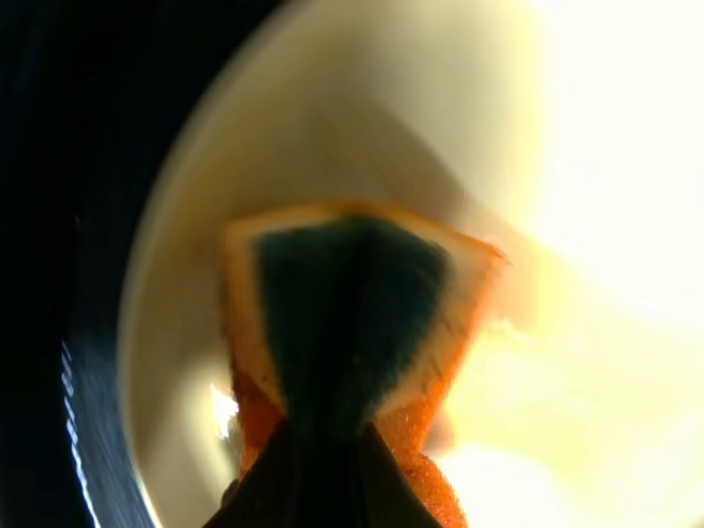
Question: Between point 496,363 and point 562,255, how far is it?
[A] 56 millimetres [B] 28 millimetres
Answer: B

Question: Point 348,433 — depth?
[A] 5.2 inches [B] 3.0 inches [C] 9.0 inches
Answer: B

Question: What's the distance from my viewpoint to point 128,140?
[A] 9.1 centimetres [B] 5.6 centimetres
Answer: A

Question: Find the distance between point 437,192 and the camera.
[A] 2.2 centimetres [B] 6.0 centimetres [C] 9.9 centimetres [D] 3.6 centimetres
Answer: C

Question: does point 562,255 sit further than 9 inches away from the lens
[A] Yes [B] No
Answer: B

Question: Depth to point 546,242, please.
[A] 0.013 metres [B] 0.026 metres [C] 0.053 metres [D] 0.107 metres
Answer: D

